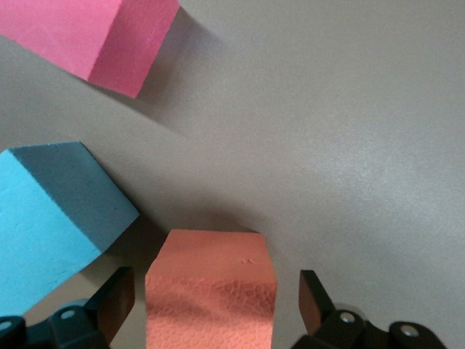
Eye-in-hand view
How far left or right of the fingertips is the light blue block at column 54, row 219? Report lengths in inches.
2.7 in left.
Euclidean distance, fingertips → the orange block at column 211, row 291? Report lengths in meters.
0.040 m.
